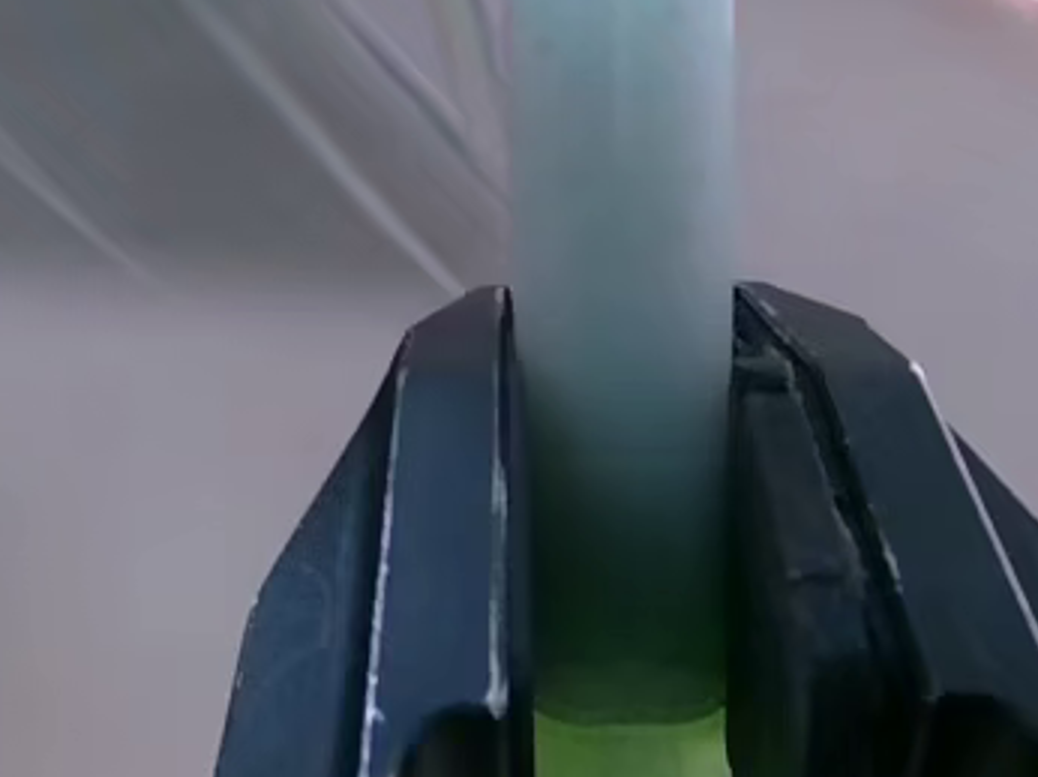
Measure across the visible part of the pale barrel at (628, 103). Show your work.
Actual size: about 1.5 cm
Opposite edges: (508, 103), (733, 103)
Size in the image = 733 - 508 = 225 px
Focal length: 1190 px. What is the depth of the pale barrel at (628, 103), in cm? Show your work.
Distance = focal length * actual size / size in the image = 1190 * 1.5 / 225 = 7.9 cm
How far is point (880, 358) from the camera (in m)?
0.079
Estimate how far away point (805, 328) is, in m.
0.083
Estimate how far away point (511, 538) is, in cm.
6.5
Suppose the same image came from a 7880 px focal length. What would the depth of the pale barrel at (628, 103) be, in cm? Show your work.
Distance = focal length * actual size / size in the image = 7880 * 1.5 / 225 = 52.5 cm
